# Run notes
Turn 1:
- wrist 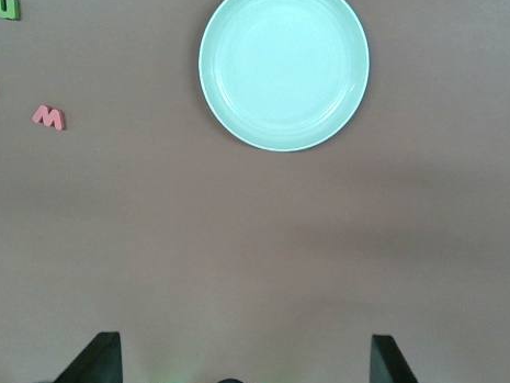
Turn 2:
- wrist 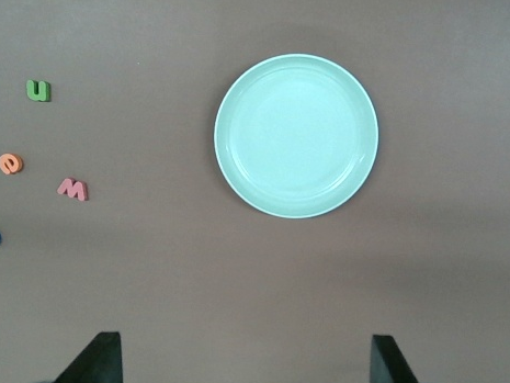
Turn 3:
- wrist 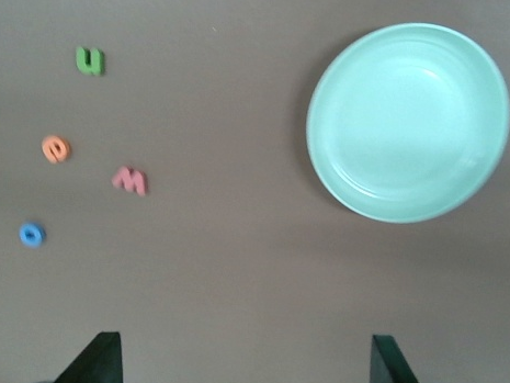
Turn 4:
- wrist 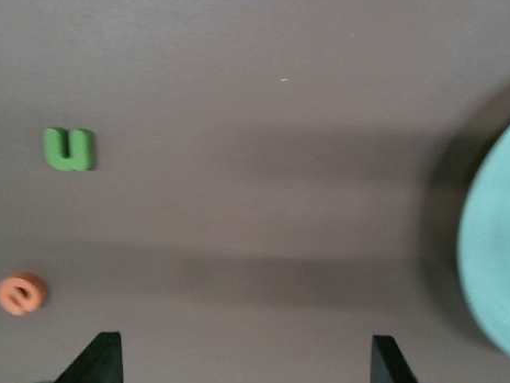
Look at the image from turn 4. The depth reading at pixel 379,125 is twenty-four centimetres.
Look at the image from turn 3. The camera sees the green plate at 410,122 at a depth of forty-three centimetres.
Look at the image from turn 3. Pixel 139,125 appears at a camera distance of forty-five centimetres.
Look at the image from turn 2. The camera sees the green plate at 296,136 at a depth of fifty-three centimetres.
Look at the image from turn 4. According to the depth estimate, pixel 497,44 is twenty-three centimetres from the camera.
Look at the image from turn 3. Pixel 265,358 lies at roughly fifty-four centimetres from the camera.
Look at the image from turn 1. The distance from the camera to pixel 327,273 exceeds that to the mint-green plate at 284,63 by ten centimetres.
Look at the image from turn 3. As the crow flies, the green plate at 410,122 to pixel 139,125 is twenty-eight centimetres.
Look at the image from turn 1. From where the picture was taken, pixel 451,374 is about sixty-seven centimetres away.
